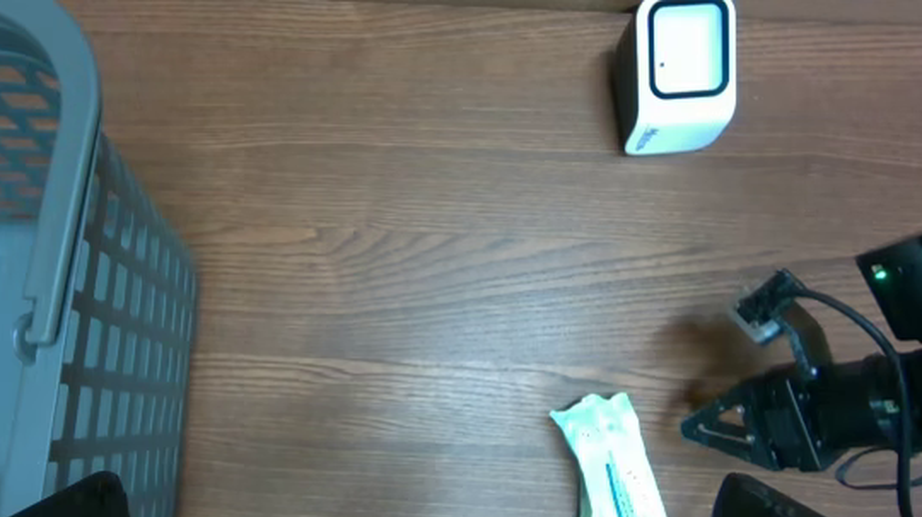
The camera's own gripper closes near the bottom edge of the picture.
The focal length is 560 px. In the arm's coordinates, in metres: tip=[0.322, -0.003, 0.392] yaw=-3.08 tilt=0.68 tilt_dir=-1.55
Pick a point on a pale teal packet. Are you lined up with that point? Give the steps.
Pale teal packet: at (622, 512)
Where the gripper would land if lowered straight down: (393, 448)
Offset right in the image ≈ 0.190 m
Offset up in the image ≈ -0.050 m
Image right, in the arm's axes = (cos(yaw), sin(yaw)) = (cos(-3.08), sin(-3.08)) = (-0.998, -0.062)
Image up, in the arm's axes = (-sin(yaw), cos(yaw)) = (0.062, -0.998)
Move = offset right × image right + offset up × image up = 0.190 × (-0.998, -0.062) + (-0.050) × (0.062, -0.998) = (-0.193, 0.038) m
New position = tip + move = (0.322, -0.003) + (-0.193, 0.038) = (0.129, 0.035) m
Length of the move = √((-0.193)² + 0.038²) = 0.197 m
Lined up (within 0.02 m)? 0.197 ≥ 0.02, so no
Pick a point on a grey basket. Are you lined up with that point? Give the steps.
Grey basket: at (29, 273)
Where the gripper would land if lowered straight down: (393, 448)
Offset right in the image ≈ -0.150 m
Offset up in the image ≈ 0.073 m
Image right, in the arm's axes = (cos(yaw), sin(yaw)) = (cos(-3.08), sin(-3.08)) = (-0.998, -0.062)
Image up, in the arm's axes = (-sin(yaw), cos(yaw)) = (0.062, -0.998)
Move = offset right × image right + offset up × image up = -0.150 × (-0.998, -0.062) + 0.073 × (0.062, -0.998) = (0.154, -0.064) m
New position = tip + move = (0.322, -0.003) + (0.154, -0.064) = (0.476, -0.067) m
Length of the move = √(0.154² + (-0.064)²) = 0.167 m
Lined up (within 0.02 m)? 0.167 ≥ 0.02, so no
